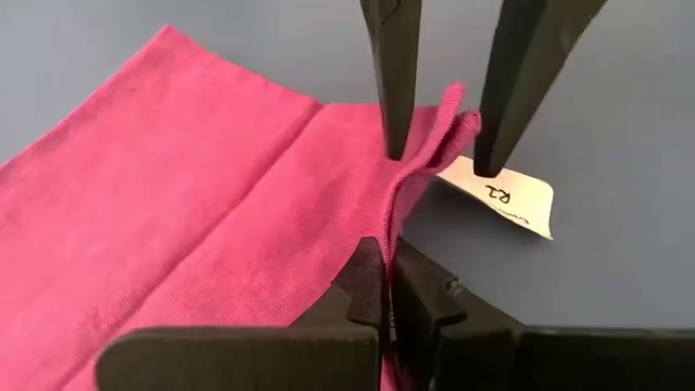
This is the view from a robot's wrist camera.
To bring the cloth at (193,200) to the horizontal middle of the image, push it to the right.
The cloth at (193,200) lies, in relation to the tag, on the left side of it in the image.
